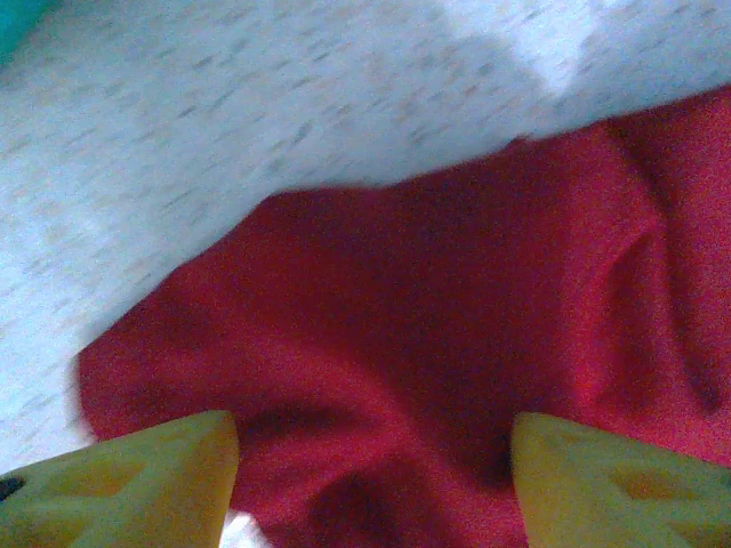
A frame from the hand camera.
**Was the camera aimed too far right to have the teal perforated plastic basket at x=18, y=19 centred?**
yes

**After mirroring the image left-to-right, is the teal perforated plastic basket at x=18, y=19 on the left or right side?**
right

